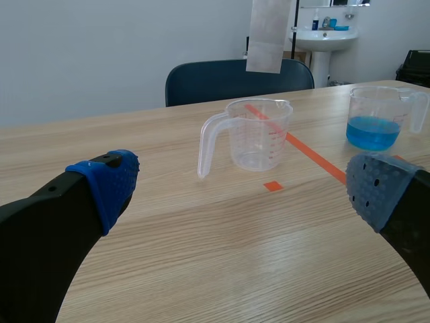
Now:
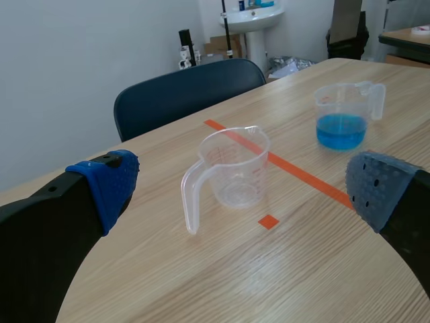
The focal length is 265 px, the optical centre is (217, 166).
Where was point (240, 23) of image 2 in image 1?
[308, 41]
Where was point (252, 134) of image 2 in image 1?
[279, 107]
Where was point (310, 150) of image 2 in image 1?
[335, 144]
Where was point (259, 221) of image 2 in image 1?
[264, 184]
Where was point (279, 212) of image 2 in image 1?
[286, 182]
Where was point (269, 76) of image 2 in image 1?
hidden
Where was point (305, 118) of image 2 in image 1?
[341, 119]
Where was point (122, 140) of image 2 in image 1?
[166, 105]
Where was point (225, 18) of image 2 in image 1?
[294, 32]
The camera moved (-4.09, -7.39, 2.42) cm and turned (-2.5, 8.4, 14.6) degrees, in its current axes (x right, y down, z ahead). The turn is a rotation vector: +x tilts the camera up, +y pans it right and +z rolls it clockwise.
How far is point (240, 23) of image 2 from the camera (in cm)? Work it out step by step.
Match in image 1: (308, 41)
Lens distortion: small
Corrected for the turn = (308, 41) rotated by (2.5, -8.4, -14.6) degrees = (233, 17)
Parallax in x = 233 - 240 = -7 px, too small to triangulate
Depth ≈ 225.2 cm
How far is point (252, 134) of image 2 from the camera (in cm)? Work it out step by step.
Match in image 1: (279, 107)
Lens distortion: small
Corrected for the turn = (279, 107) rotated by (2.5, -8.4, -14.6) degrees = (222, 87)
Parallax in y = 87 - 134 = -47 px
Pixels from centre = 87 - 166 = -79 px
Depth = (focal length * move down - pixels from centre * move ahead) / parallax = (265 * (-7.39) - (-79) * 2.42) / (-47) = (-1958.35 - (-191.18)) / (-47) = -1767.17 / (-47) = 37.6 cm
